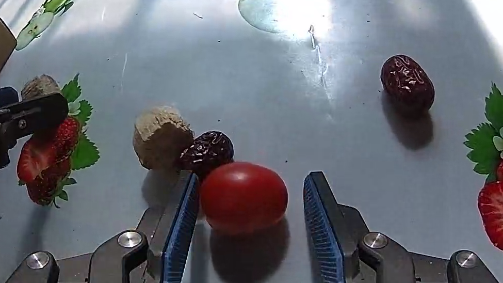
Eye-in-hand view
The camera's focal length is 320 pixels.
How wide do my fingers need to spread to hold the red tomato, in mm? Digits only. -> 31
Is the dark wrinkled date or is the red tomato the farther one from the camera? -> dark wrinkled date
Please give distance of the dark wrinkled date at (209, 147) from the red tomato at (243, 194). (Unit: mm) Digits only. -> 31
